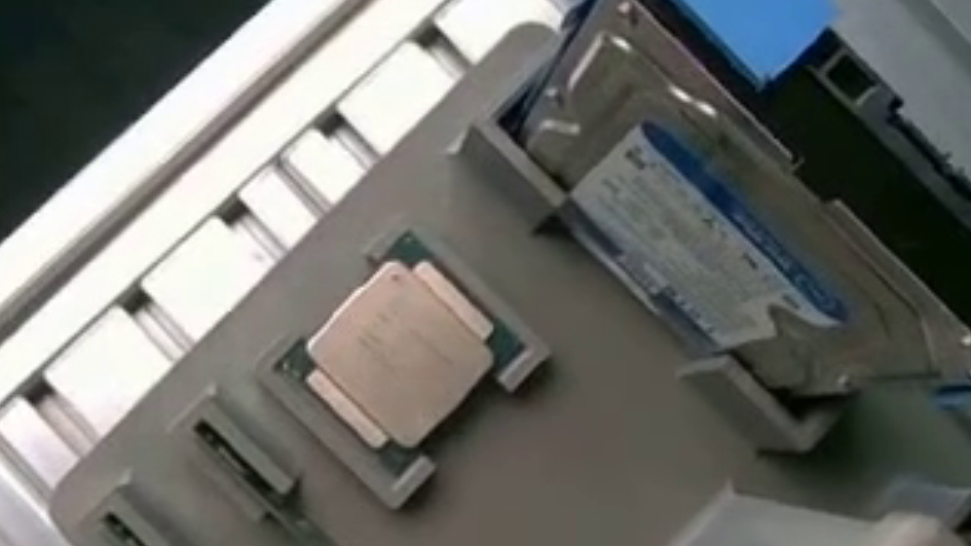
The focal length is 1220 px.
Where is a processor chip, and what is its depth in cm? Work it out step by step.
Pixel: (402, 347)
Opposite edges: (352, 294), (461, 403)
Size in the image = √((461 − 352)² + (403 − 294)²) = 154 px
Actual size ≈ 4.4 cm
Distance = focal length × actual size ÷ size in the image = 1220 × 4.4 ÷ 154 = 34.9 cm
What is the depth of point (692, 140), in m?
0.24
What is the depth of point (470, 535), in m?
0.36
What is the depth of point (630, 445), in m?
0.36
